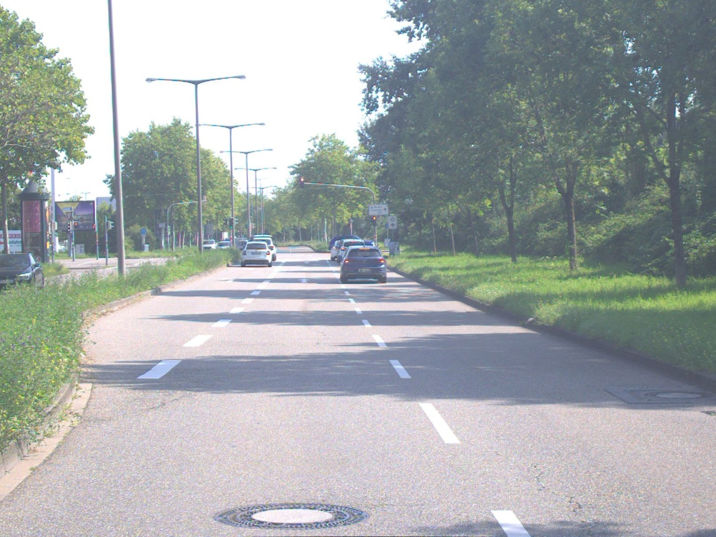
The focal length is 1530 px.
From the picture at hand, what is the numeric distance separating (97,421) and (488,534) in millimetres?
5796

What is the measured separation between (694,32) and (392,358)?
21.1 feet

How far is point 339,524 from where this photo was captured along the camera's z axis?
8304 millimetres

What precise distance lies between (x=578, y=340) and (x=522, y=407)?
10.8 m

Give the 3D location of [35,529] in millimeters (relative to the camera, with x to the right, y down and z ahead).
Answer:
(-1728, 1389, 8212)

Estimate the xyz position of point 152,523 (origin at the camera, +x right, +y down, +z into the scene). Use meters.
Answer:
(-1.12, 1.39, 8.40)

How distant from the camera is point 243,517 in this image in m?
8.57

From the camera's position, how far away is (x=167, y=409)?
14.1 meters

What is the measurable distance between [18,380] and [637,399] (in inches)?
278

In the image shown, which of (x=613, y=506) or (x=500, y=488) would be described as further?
(x=500, y=488)

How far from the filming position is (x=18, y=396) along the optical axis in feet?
34.6

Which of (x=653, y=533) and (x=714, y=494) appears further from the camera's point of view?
(x=714, y=494)

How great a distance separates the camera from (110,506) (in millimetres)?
8791

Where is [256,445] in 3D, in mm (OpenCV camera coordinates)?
(-757, 1316, 11469)

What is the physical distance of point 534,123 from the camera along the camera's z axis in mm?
53626

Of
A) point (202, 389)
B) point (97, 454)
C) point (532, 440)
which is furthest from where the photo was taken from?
point (202, 389)

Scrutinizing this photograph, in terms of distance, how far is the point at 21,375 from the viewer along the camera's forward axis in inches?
411

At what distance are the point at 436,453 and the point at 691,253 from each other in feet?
84.3

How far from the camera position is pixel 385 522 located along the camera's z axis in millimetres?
8418

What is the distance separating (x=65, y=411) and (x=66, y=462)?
2.33 m

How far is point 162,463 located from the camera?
10678 millimetres

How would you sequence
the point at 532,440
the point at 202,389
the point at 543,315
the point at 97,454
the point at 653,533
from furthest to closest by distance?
the point at 543,315 → the point at 202,389 → the point at 532,440 → the point at 97,454 → the point at 653,533

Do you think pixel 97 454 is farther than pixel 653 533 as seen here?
Yes
